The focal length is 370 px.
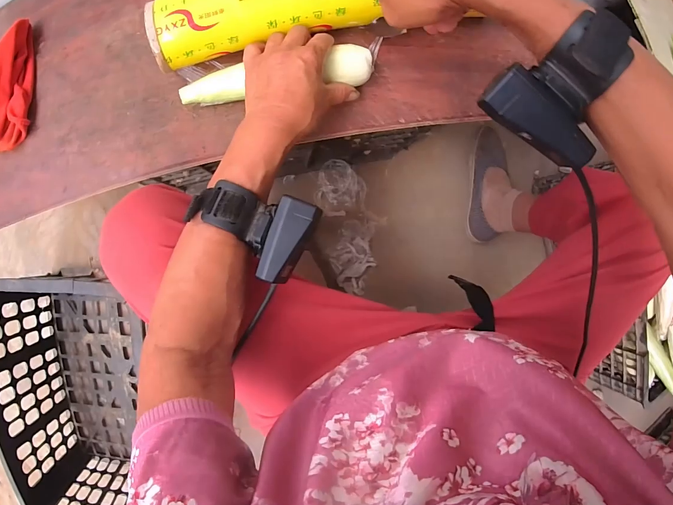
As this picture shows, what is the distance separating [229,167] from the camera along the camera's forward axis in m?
0.281

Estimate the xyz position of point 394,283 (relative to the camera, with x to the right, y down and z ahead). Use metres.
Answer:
(0.109, 0.058, 0.686)

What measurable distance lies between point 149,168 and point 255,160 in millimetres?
164

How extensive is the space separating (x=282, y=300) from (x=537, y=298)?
27.5 cm

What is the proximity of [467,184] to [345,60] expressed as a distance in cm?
43.9

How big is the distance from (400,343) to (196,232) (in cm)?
20.3

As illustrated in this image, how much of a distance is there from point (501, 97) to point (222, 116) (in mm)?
298

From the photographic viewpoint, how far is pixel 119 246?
10.80 inches

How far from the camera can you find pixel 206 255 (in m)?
0.262

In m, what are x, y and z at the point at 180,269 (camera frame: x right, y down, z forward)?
(-0.117, 0.012, 0.257)

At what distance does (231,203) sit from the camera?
0.267m

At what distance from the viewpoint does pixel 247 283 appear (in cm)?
29.0

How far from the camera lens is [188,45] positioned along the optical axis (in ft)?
0.977

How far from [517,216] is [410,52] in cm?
34.7

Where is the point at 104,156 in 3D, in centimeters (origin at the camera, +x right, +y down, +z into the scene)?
(-26.8, -10.9, 35.0)

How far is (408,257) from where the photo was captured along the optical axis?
68.4 centimetres

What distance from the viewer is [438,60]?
392 millimetres

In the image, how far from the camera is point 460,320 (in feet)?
1.250
